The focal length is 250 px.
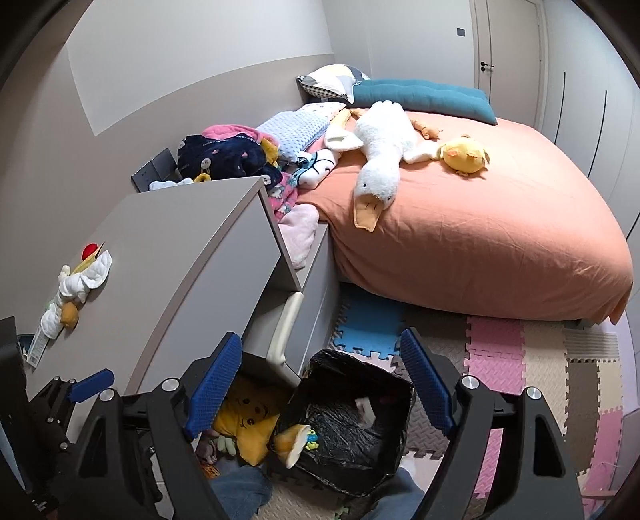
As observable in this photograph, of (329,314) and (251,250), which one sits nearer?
(251,250)

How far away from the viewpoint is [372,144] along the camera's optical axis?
0.814 metres

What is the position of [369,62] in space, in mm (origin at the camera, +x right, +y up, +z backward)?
(516, 2206, -1868)

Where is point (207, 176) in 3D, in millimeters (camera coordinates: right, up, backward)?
(-298, 247, -566)

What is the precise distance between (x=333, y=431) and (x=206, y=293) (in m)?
0.689

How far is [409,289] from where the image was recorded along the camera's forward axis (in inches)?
33.95

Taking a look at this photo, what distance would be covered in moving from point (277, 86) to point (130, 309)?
1.440 metres

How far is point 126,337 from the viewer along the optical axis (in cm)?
21.2

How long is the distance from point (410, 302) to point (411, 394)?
41.7cm

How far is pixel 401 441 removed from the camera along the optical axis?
500 millimetres

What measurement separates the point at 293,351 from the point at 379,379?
0.952 ft

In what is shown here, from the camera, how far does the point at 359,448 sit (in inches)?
25.66

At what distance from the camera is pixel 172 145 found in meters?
0.639

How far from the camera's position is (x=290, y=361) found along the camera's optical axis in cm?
60.8

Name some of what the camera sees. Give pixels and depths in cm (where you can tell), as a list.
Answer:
- grey tape box (366, 408): 73.7 cm
- orange sheet (480, 240): 64.0 cm
- yellow corn-print cup (294, 438)
- yellow plush (244, 420): 69.3 cm
- black liner (361, 367): 68.2 cm
- goose plush (380, 176): 67.8 cm

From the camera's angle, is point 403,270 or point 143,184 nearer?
point 143,184

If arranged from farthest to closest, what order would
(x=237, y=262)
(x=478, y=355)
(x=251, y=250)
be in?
(x=478, y=355)
(x=251, y=250)
(x=237, y=262)

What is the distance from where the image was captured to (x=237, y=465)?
627mm
